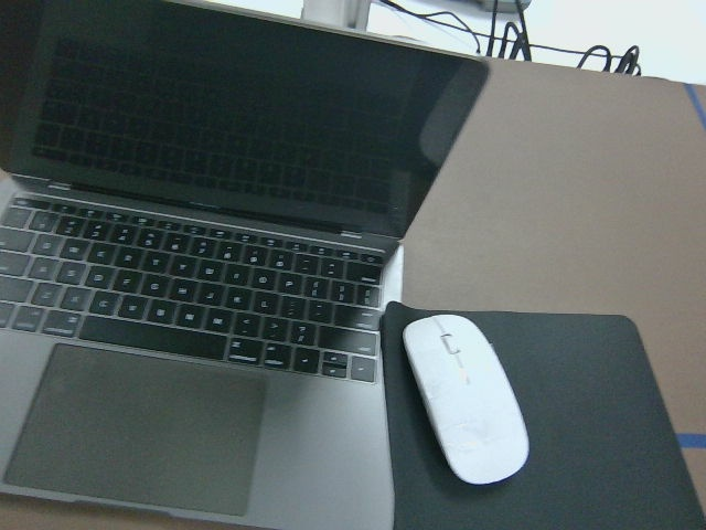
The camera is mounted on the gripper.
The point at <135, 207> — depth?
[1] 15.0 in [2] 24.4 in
[1]

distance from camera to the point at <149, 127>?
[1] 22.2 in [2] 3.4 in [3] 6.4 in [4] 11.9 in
[4]

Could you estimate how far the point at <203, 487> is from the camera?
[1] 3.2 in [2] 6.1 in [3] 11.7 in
[3]

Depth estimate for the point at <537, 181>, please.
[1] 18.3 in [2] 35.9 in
[1]

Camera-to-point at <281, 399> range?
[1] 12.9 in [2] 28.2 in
[1]

